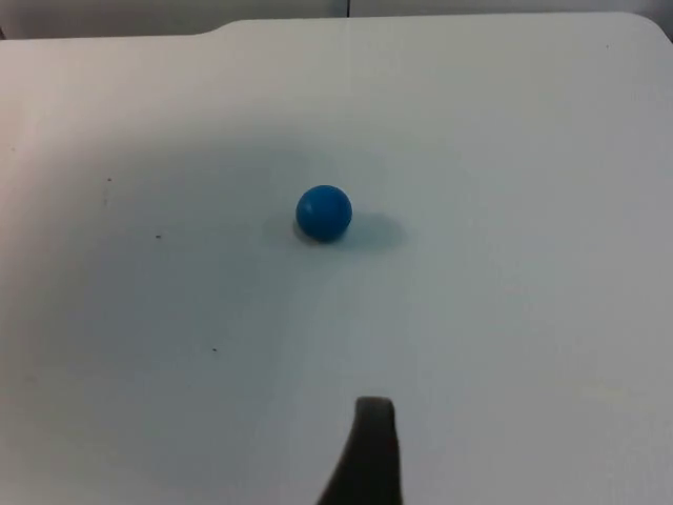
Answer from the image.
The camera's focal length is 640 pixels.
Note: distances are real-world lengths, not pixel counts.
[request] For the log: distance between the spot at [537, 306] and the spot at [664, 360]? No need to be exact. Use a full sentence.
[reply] The real-world distance between the spot at [537, 306] and the spot at [664, 360] is approximately 4 inches.
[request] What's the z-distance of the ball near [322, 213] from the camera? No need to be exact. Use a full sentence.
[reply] Along the camera's viewing axis, the ball near [322, 213] is 19 inches out.
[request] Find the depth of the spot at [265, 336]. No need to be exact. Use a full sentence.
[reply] Relative to the camera, the spot at [265, 336] sits at a depth of 18 inches.
